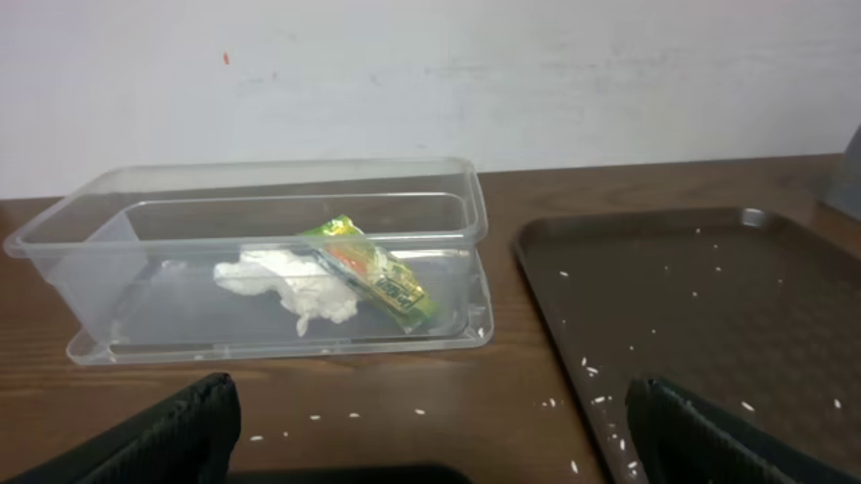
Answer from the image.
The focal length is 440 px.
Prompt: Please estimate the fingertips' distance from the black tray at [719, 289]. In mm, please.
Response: 378 millimetres.

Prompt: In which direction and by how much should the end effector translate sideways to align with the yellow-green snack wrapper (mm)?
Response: Left 37 millimetres.

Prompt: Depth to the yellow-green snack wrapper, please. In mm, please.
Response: 298 millimetres.

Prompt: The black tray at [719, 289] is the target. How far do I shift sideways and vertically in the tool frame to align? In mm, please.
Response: Right 249 millimetres, down 132 millimetres.

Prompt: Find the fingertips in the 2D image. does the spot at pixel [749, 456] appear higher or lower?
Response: Lower.

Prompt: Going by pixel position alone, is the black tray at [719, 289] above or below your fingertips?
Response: Above.

